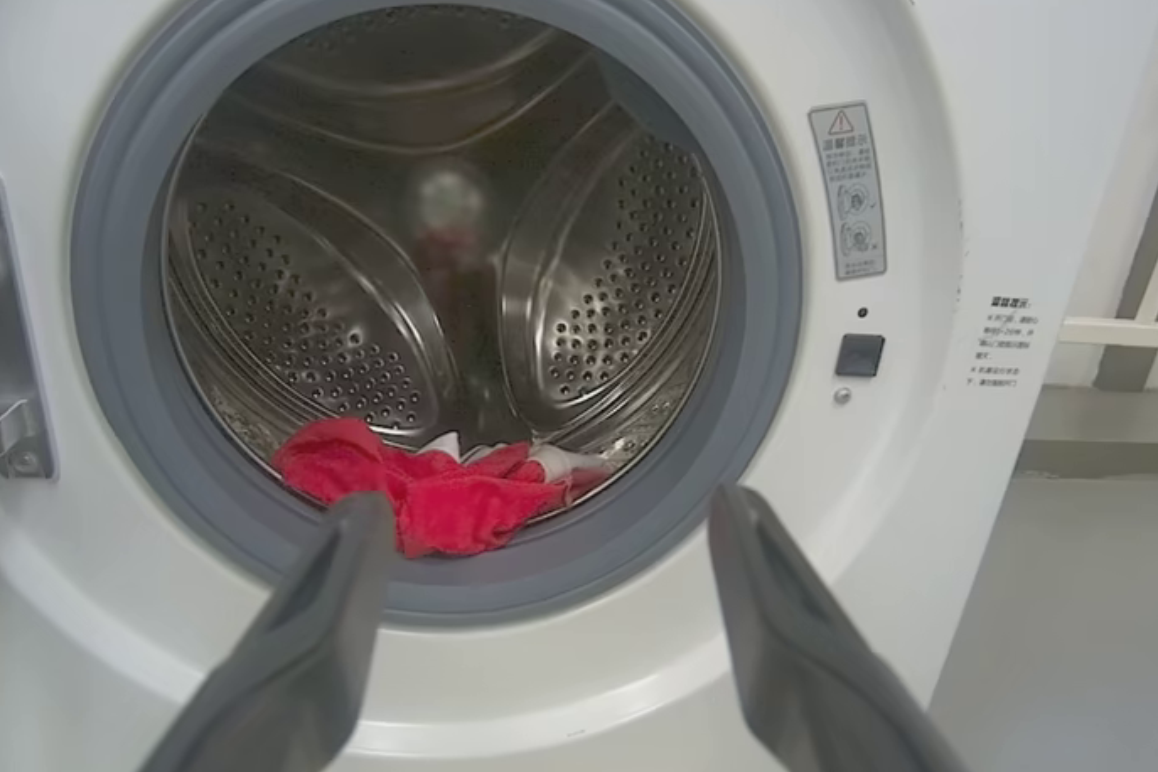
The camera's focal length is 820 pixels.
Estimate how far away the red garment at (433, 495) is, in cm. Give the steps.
Actual size ≈ 16.2 cm
Edge pixels: (280, 472), (545, 512)
Size in the image = √((545 − 280)² + (512 − 472)²) = 268 px
Depth = focal length × actual size ÷ size in the image = 820 × 16.2 ÷ 268 = 49.6 cm
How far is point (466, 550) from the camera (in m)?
0.48
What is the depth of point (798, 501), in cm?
44.6
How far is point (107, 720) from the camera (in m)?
0.43
